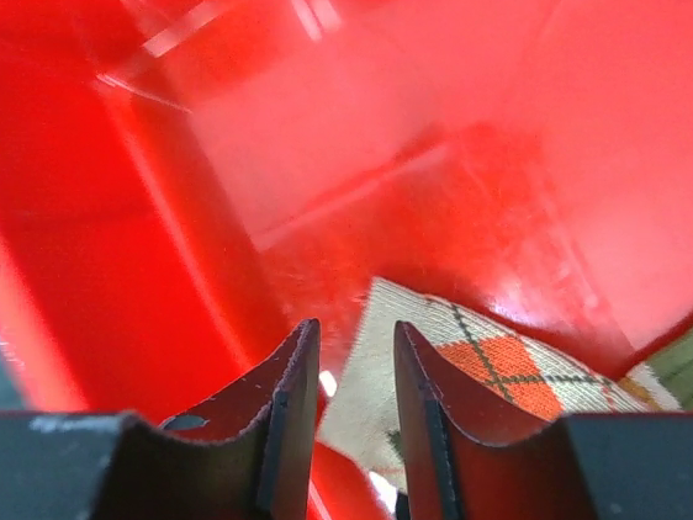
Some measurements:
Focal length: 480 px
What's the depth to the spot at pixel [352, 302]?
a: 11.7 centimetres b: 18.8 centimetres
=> b
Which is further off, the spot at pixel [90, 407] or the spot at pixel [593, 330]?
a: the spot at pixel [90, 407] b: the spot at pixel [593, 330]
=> b
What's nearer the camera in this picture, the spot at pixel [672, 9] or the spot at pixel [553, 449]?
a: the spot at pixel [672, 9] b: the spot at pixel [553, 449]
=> b
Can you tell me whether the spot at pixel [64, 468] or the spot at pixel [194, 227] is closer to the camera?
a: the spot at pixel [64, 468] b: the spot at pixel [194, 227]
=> a
